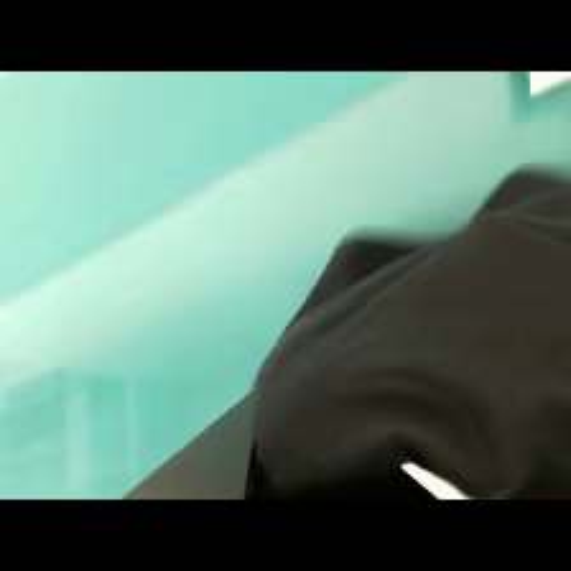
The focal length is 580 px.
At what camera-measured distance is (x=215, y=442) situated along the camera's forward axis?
13.1 cm

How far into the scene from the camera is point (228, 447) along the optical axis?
0.128 m

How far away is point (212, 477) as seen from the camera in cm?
11.2

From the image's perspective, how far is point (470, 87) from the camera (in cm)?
44.9

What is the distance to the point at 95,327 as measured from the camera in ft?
2.010

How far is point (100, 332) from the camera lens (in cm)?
60.8

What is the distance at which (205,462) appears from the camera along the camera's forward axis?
120 millimetres

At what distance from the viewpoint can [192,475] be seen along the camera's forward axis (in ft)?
0.375

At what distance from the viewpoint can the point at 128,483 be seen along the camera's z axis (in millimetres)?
550
